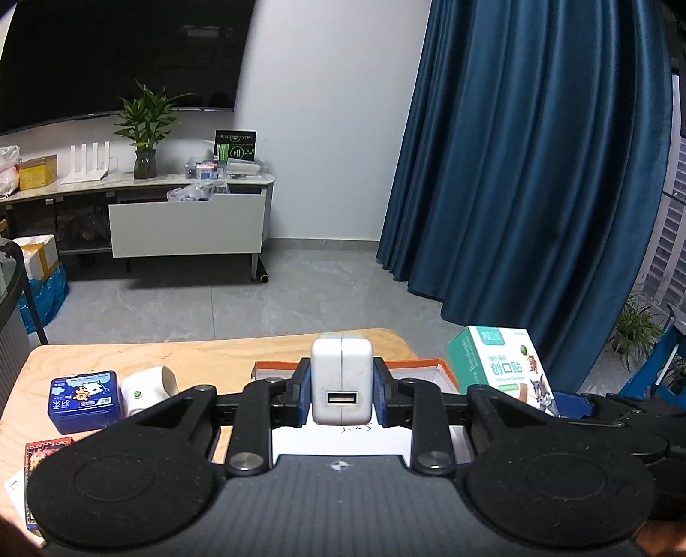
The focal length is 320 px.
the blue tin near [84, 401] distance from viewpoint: 9 in
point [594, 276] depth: 30 in
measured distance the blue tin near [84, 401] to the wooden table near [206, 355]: 7 in
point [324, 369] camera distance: 5 in
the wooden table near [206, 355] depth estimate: 15 in
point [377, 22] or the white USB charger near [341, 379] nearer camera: the white USB charger near [341, 379]
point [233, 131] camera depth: 50 in
